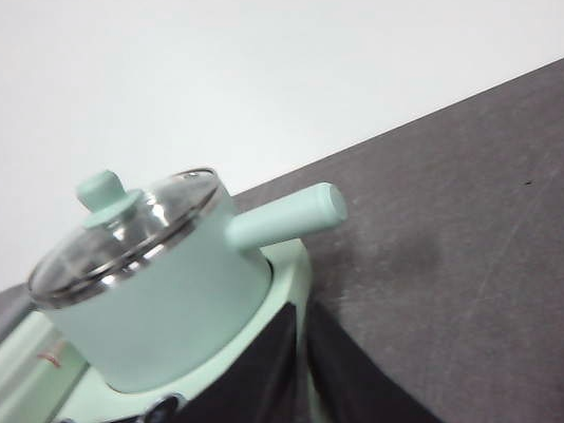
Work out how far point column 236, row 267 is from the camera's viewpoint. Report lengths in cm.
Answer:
34 cm
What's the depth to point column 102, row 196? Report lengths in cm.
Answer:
35 cm
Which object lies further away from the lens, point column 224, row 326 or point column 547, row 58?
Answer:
point column 547, row 58
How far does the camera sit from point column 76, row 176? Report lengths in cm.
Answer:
88 cm
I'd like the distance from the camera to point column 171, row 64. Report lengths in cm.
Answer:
74 cm
